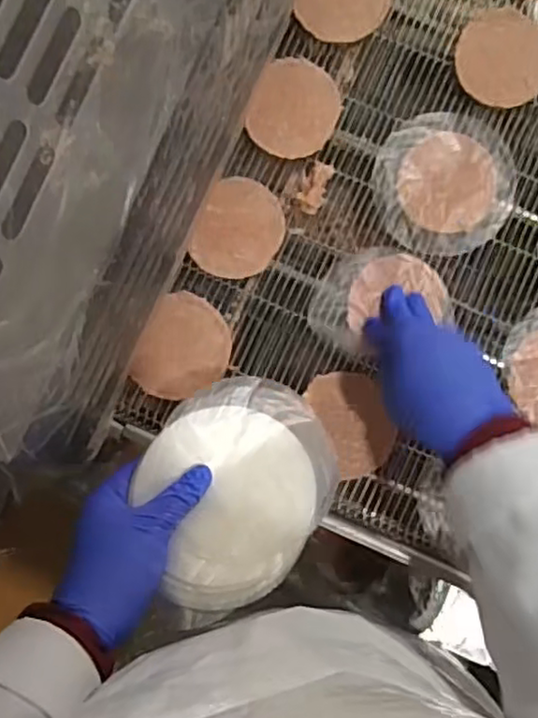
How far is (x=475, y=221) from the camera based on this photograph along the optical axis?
574mm

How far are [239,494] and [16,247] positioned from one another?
221mm

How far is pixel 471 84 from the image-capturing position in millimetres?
589

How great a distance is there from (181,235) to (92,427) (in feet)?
0.49

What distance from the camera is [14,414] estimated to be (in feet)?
1.13

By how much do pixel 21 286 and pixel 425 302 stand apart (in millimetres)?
343

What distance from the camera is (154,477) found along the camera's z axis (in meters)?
0.45

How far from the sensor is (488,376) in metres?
0.46

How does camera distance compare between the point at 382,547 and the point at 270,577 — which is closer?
the point at 270,577

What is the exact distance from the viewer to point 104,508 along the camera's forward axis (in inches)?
17.03

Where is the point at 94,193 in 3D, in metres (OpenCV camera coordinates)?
(-0.091, -0.086, 0.350)

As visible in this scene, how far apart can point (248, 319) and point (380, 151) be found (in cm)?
18.6

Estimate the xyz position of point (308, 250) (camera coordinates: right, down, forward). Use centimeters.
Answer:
(3.3, -9.2, 56.8)

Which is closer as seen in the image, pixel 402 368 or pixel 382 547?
pixel 402 368

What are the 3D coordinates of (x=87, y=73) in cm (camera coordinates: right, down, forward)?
(-8.9, -13.9, 33.1)

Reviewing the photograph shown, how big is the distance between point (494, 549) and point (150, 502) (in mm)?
219

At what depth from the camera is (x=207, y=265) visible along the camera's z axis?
0.56m

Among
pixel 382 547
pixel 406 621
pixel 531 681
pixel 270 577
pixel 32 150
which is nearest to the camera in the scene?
pixel 32 150

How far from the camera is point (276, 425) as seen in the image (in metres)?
0.46

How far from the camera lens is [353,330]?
1.826ft

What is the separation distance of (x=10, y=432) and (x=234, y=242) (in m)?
0.27

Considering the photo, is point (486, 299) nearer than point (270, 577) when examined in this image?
No

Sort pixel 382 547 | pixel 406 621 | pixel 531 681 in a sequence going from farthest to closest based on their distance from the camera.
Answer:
pixel 406 621
pixel 382 547
pixel 531 681
